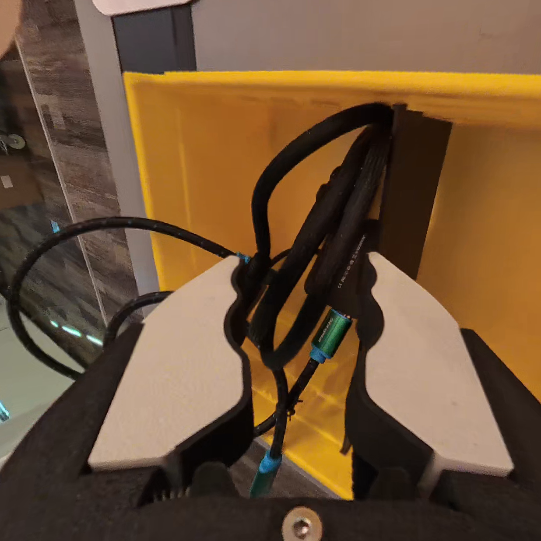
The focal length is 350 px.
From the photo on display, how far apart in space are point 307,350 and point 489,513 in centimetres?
22.1

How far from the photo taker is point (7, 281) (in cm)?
504.2

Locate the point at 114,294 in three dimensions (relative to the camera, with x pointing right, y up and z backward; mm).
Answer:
(-1101, -184, -2677)

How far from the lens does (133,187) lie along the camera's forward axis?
43.8 centimetres

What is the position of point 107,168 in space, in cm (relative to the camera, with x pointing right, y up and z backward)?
(-85.6, 54.0, -202.2)

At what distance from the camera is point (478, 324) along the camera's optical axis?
0.682ft

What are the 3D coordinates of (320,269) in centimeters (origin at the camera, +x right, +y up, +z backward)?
(2.1, 0.0, -13.9)

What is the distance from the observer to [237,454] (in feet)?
0.247

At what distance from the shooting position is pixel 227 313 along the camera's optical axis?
97 mm

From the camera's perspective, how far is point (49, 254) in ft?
11.000

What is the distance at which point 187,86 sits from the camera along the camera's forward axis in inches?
7.14

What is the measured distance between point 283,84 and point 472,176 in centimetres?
11.9

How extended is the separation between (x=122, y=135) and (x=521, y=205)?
393mm

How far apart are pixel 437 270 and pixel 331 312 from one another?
0.299ft

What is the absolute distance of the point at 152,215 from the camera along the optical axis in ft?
0.751

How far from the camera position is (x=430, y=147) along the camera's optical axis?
0.523 ft
